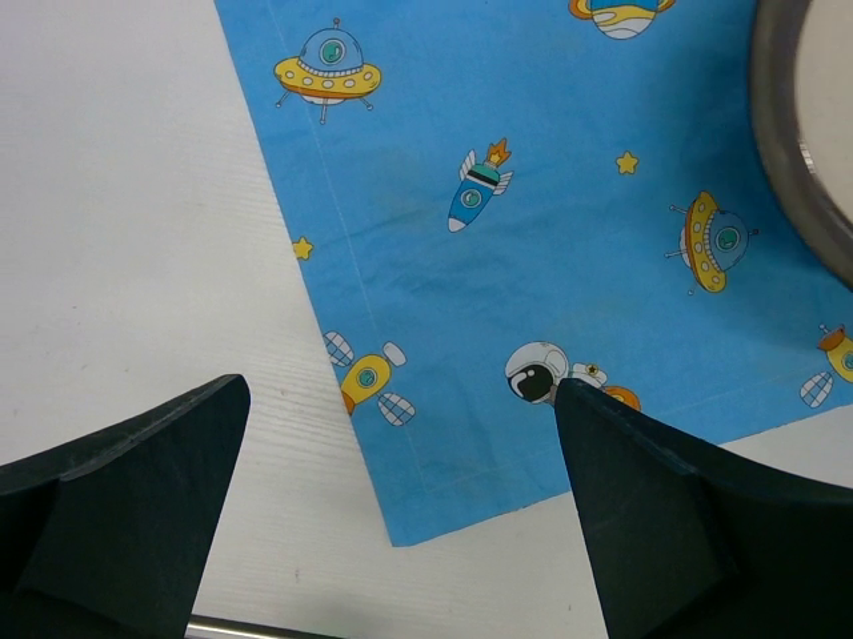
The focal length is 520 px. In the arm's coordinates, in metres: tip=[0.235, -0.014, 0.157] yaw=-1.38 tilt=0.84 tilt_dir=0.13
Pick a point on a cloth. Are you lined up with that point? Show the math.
Cloth: pixel (528, 203)
Spot straight below the gripper: (395, 345)
Offset right in the image ~ 0.073 m
Offset up in the image ~ 0.080 m
Image right, in the arm's axes = (cos(yaw), sin(yaw)) = (cos(-1.38), sin(-1.38)) = (0.190, -0.982)
Image up, in the arm's axes = (-sin(yaw), cos(yaw)) = (0.982, 0.190)
Move = offset right * image right + offset up * image up = 0.073 * (0.190, -0.982) + 0.080 * (0.982, 0.190) = (0.092, -0.056) m
Goal = tip + move = (0.235, -0.014) + (0.092, -0.056) = (0.327, -0.070) m
Length of the move = sqrt(0.092**2 + (-0.056)**2) = 0.108 m
Lined up (within 0.02 m)? 0.108 >= 0.02, so no
